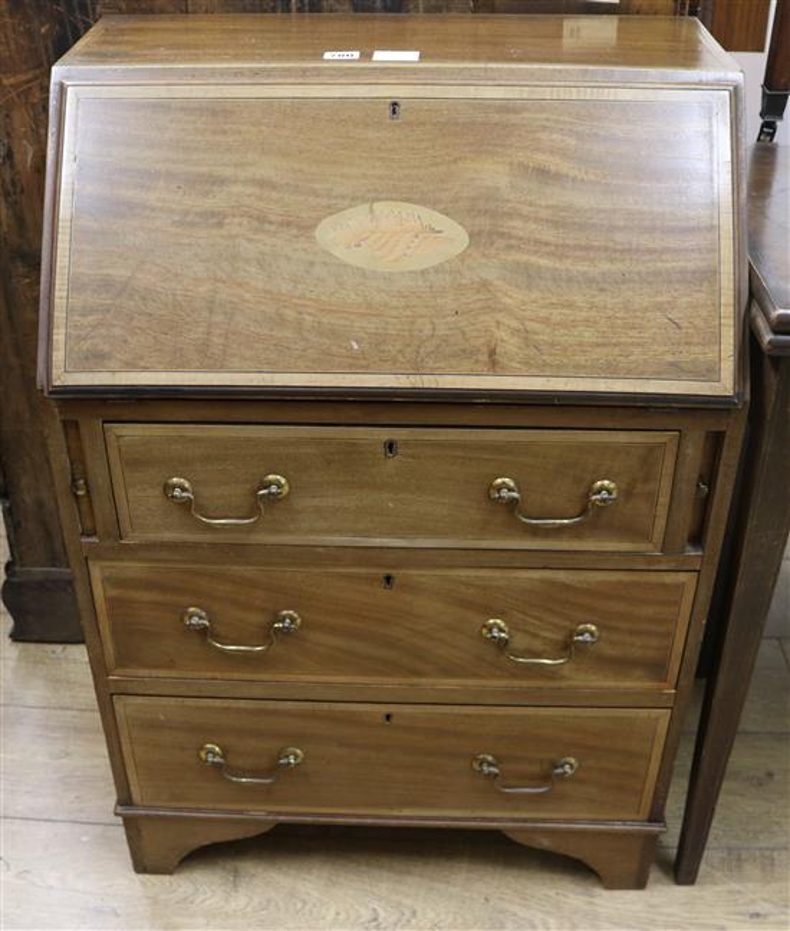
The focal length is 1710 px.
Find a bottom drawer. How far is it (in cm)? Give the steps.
Location: (391, 756)
Edge pixels: (124, 752), (654, 765)
Apparent span = sqrt((654 - 124)^2 + (765 - 752)^2) = 530 px
Real span ≈ 65.8 cm
Depth = focal length * real span / apparent span = 1710 * 65.8 / 530 = 212.3 cm
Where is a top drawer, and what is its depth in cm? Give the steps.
Location: (394, 484)
Edge pixels: (114, 480), (670, 489)
Apparent span = sqrt((670 - 114)^2 + (489 - 480)^2) = 556 px
Real span ≈ 62.1 cm
Depth = focal length * real span / apparent span = 1710 * 62.1 / 556 = 191.0 cm
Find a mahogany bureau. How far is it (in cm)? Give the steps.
Location: (392, 418)
Edge pixels: (385, 16), (400, 821)
Apparent span = sqrt((400 - 385)^2 + (821 - 16)^2) = 805 px
Real span ≈ 89.0 cm
Depth = focal length * real span / apparent span = 1710 * 89.0 / 805 = 189.1 cm
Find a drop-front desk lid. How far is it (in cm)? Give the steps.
Location: (392, 206)
Edge pixels: (48, 206), (737, 206)
Apparent span = 737 - 48 = 689 px
Real span ≈ 75.1 cm
Depth = focal length * real span / apparent span = 1710 * 75.1 / 689 = 186.4 cm
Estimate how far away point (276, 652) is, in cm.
204.8
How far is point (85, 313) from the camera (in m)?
1.865
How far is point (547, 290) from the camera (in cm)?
184.4
